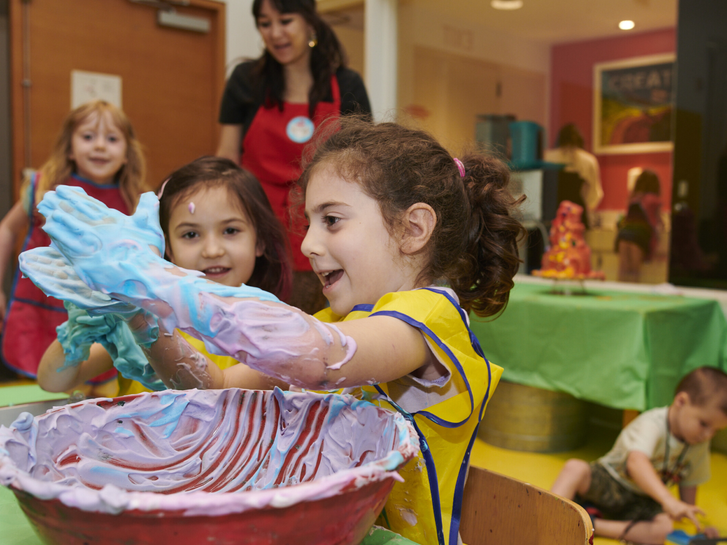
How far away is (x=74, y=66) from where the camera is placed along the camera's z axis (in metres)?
3.40

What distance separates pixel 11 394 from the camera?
3.83 ft

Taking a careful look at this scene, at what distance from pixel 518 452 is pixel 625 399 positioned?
51cm

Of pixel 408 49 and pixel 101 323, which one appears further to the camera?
pixel 408 49

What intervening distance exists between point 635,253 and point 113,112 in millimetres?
2235

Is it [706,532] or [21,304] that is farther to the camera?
[21,304]

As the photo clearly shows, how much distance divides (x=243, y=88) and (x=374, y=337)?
60.9 inches

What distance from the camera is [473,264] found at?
93cm

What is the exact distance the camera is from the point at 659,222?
2.83m

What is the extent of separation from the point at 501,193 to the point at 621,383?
146 cm

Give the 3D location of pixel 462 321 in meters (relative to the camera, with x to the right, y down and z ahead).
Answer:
(0.12, 0.06, 0.78)

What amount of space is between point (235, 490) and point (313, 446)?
0.09 meters

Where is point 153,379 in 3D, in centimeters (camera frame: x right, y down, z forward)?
(-28, 15, 88)

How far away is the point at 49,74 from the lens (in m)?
3.33

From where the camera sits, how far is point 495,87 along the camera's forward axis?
3.37 metres

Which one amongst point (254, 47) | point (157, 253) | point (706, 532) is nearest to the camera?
point (157, 253)

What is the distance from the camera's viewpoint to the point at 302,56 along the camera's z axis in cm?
194

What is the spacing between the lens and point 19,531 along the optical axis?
60cm

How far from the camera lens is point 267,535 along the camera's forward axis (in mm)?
408

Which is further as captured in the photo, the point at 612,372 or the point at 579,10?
the point at 579,10

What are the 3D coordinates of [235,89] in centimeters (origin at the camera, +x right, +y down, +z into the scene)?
(-39, -56, 201)

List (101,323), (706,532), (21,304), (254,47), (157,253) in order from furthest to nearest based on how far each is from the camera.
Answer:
1. (254,47)
2. (21,304)
3. (706,532)
4. (101,323)
5. (157,253)

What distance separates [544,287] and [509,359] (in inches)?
20.2
